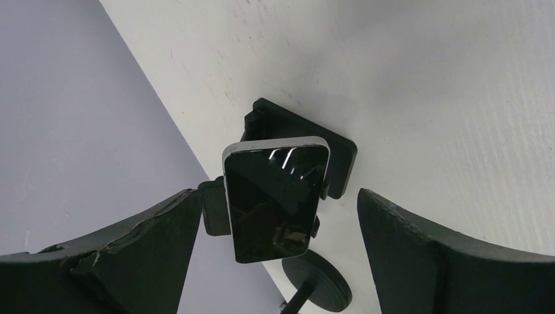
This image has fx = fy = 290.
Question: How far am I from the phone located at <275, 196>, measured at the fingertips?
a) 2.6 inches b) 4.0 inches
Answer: a

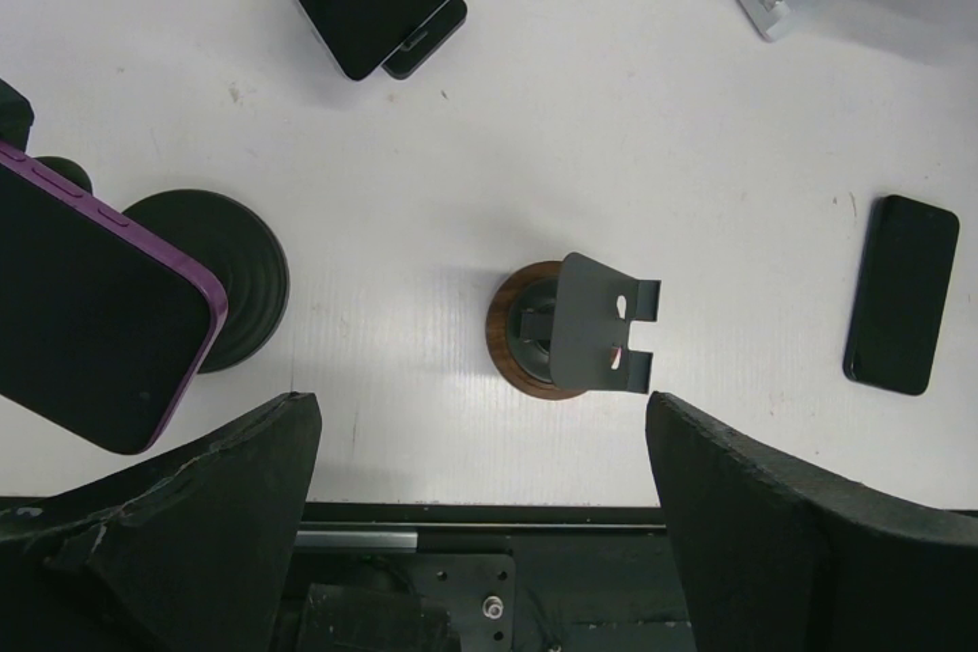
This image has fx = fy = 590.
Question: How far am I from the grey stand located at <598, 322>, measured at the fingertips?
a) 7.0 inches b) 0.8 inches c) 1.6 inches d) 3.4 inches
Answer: a

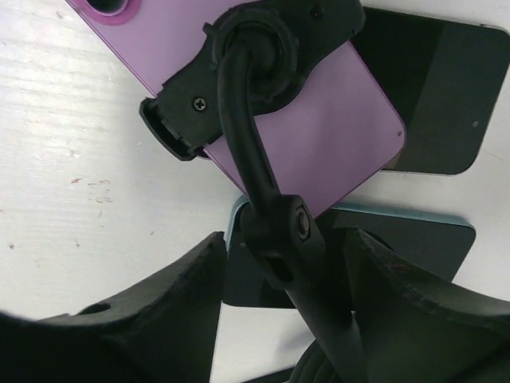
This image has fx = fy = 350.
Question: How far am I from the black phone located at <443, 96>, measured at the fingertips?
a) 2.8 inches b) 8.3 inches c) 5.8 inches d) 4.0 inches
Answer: d

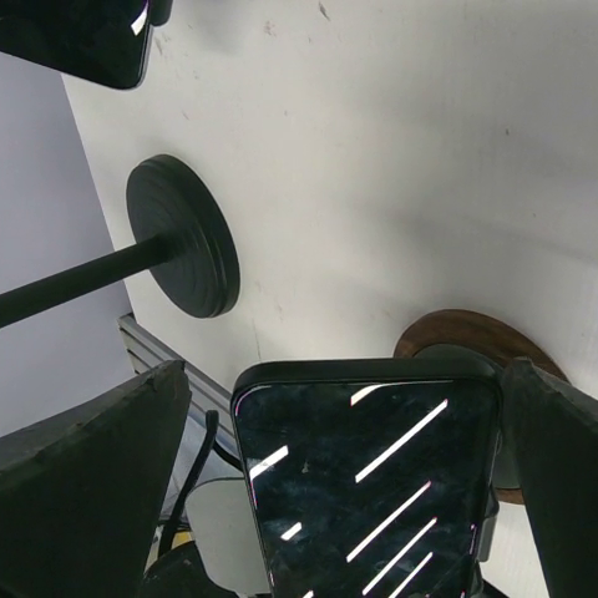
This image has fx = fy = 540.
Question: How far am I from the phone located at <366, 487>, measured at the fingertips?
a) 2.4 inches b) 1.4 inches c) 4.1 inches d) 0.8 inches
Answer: b

